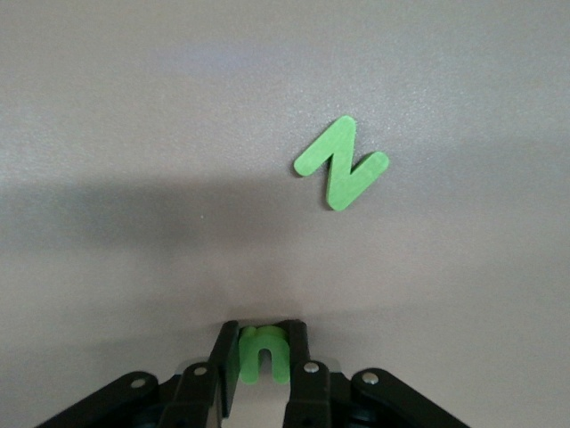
Seen from the camera, pixel (478, 298) lies at a depth of 6 inches.
The range from the camera to the small green letter located at (264, 341) is 6 inches.
Between pixel (152, 123) and pixel (546, 405), the more distant from the lens is pixel (546, 405).
From where the picture was taken, pixel (297, 180) is about 6 inches away.
The depth at pixel (513, 107) is 6 inches.
The range from the camera to pixel (213, 112) is 6 inches.
The depth at pixel (136, 393) is 4 inches.
